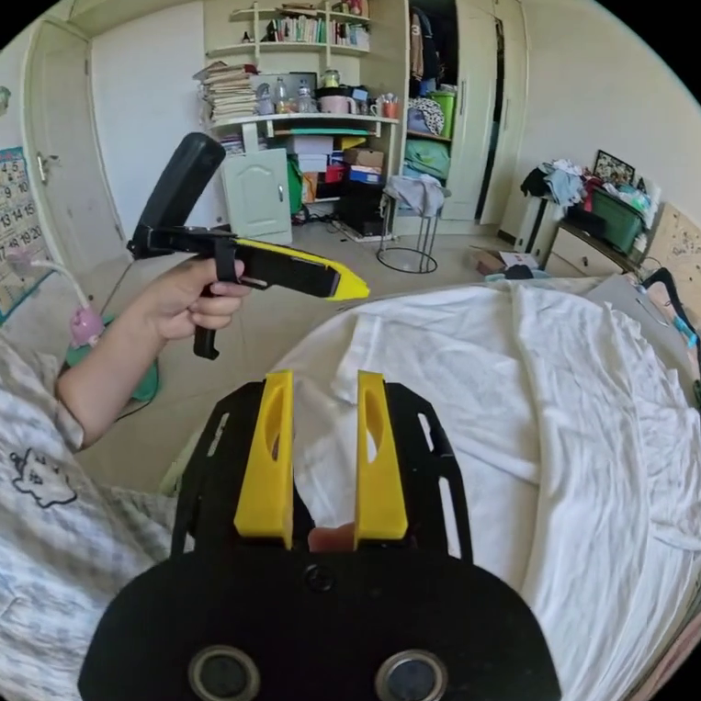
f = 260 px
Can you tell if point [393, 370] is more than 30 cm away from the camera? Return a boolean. false
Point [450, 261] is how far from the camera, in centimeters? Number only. 180.7
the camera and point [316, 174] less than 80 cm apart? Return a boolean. false
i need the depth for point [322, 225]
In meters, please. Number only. 2.216
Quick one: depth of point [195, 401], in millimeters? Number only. 823
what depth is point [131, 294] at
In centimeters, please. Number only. 146.9
